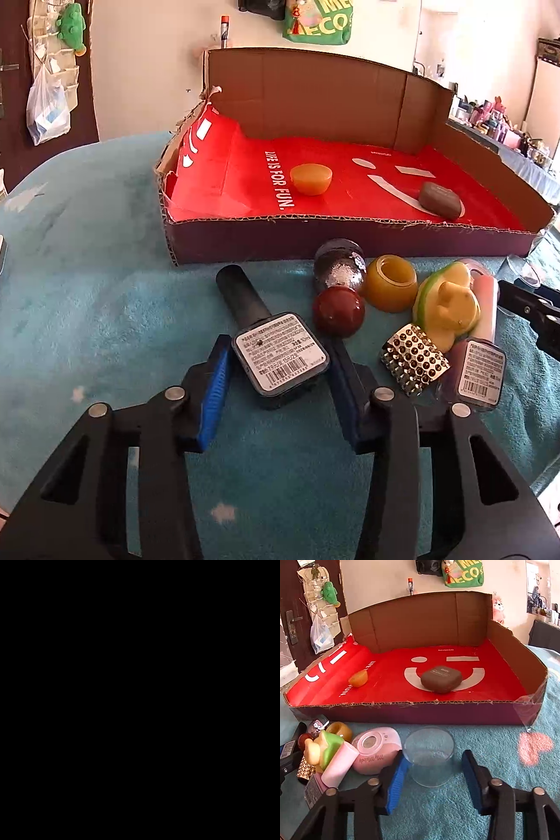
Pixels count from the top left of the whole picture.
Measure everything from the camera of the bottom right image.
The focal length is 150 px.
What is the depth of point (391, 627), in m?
0.31
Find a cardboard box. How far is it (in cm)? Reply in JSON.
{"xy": [409, 712], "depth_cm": 13.7}
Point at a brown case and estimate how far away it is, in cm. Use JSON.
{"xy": [441, 679], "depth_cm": 18.9}
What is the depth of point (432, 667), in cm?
25.9
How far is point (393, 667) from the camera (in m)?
0.27
